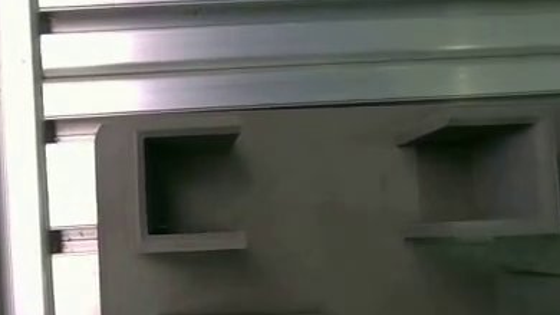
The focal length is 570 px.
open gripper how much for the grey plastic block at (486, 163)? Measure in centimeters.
Around 5 cm
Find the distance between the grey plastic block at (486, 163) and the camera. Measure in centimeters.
Around 19 cm
